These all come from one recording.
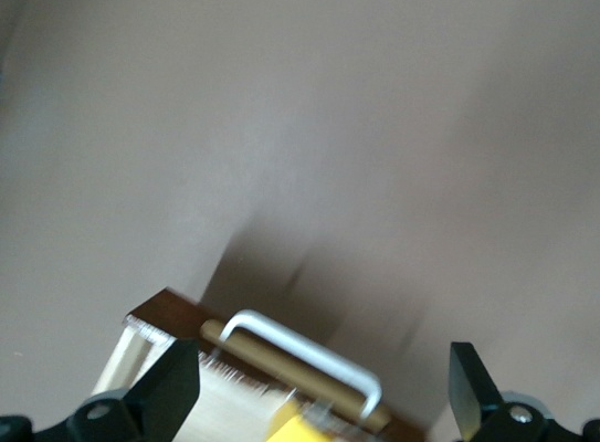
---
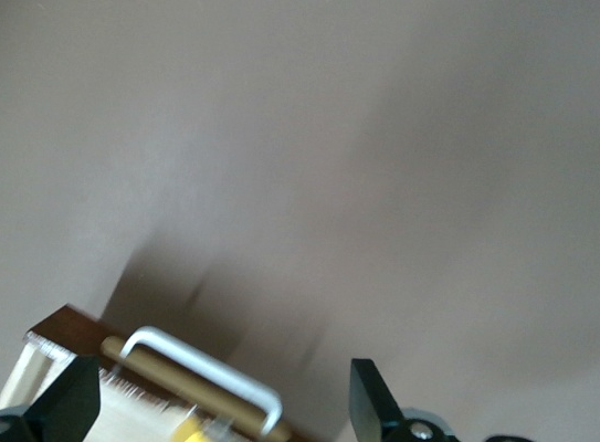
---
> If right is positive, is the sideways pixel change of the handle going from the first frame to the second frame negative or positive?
negative
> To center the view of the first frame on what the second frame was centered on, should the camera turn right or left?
right
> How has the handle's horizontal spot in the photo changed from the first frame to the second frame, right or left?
left
